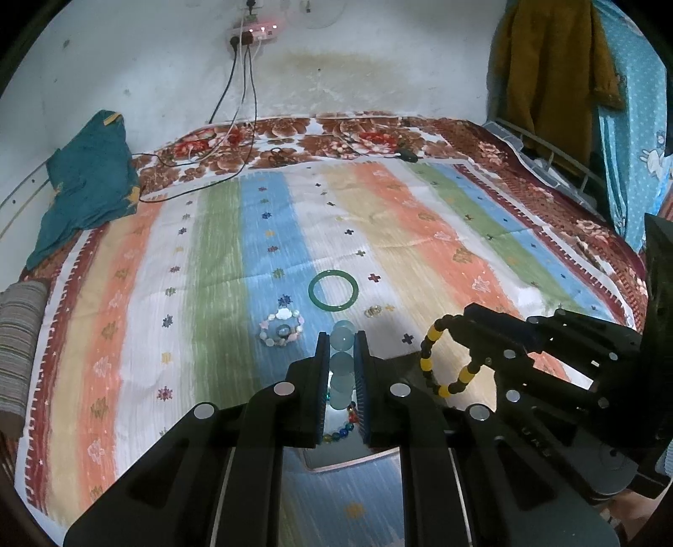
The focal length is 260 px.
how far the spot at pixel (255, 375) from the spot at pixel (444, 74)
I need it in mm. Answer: 1312
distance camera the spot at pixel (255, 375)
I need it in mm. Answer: 284
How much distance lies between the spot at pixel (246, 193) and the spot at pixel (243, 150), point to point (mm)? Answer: 299
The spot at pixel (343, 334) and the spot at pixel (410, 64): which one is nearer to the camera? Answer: spot at pixel (343, 334)
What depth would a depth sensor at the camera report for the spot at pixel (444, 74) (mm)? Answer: 834
